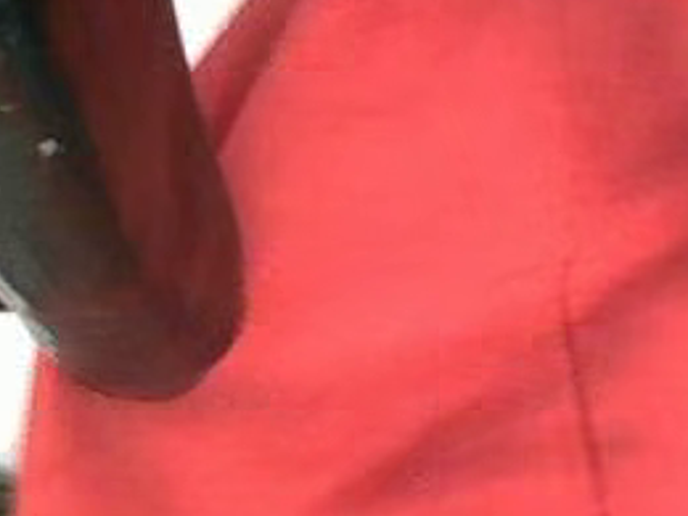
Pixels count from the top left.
Depth reading at the surface at <292, 189>? I need it in centimetres. Use a full sentence. The depth of the surface at <292, 189> is 11.1 cm.
What distance separates the surface at <202, 207> from the surface at <242, 287>? I need it in centimetres. Use a full sentence. The distance separating the surface at <202, 207> and the surface at <242, 287> is roughly 1.2 cm.
Estimate how far from the lens the surface at <472, 56> is. I need it in centimetres. Use a full sentence. Relative to the camera, the surface at <472, 56> sits at a depth of 10.7 cm.
Could you estimate how far the surface at <350, 88> is from the camera? I need it in centimetres. Use a full sentence. The surface at <350, 88> is at a depth of 11.1 cm.
How far away from the viewer does the surface at <432, 91> sit? I need it in centimetres. Use a full sentence. From the lens, the surface at <432, 91> is about 10.6 cm away.
Give the depth of the surface at <334, 408> relative to the camera. I need it in centimetres. Use a full sentence. The camera sees the surface at <334, 408> at a depth of 10.4 cm.
